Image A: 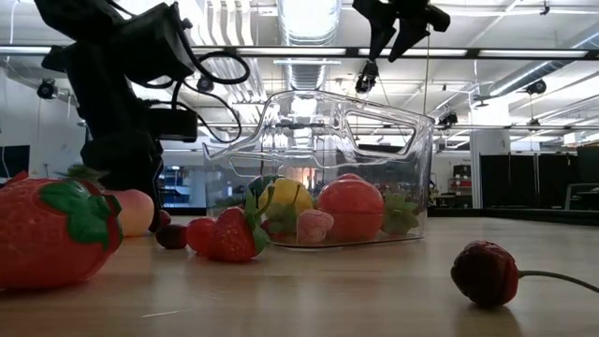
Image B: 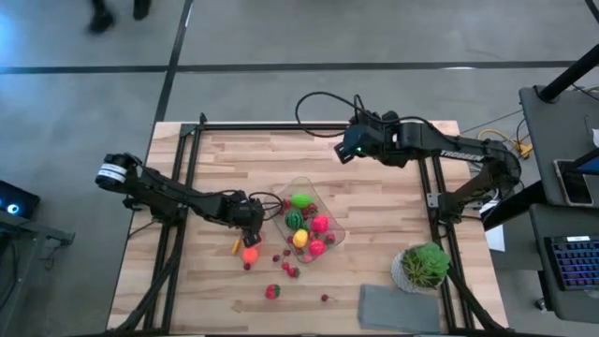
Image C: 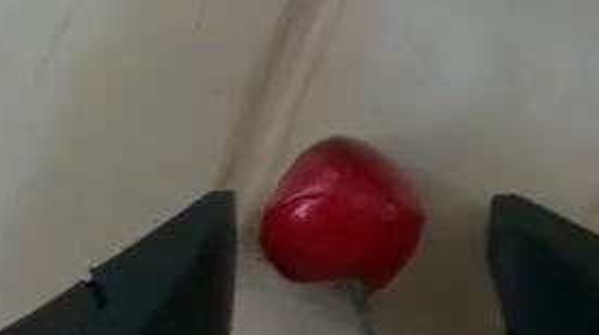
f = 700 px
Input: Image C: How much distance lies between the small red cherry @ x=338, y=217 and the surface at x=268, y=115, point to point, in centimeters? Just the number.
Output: 2.5
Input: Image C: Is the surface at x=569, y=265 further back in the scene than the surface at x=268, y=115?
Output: no
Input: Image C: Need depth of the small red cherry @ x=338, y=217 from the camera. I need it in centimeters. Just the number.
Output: 9.6
